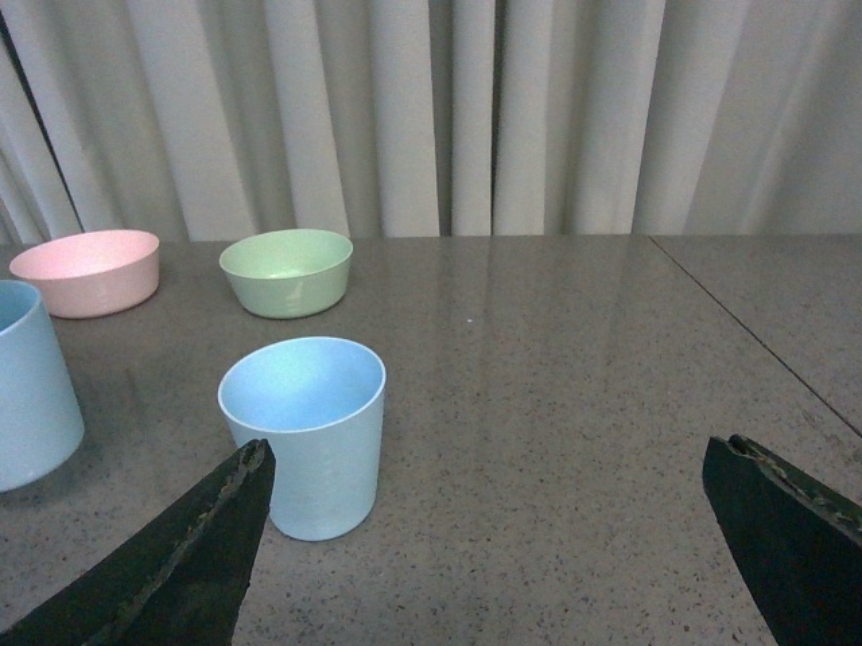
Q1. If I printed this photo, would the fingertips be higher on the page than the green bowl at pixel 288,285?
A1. No.

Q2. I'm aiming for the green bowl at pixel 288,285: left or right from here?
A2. From what I can see, left.

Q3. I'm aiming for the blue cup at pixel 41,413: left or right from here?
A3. From what I can see, left.

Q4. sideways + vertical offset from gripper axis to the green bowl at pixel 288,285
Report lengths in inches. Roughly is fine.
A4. The gripper should go 5 inches to the left and 5 inches down.

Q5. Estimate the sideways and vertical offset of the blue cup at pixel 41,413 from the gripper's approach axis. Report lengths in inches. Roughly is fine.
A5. Aligning the claw with the blue cup at pixel 41,413 in the gripper's own frame takes 8 inches to the left and 4 inches down.

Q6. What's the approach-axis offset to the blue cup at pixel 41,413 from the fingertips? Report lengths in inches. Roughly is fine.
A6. It's 5 inches.

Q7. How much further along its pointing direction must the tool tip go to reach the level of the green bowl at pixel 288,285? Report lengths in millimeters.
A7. Approximately 326 millimeters.

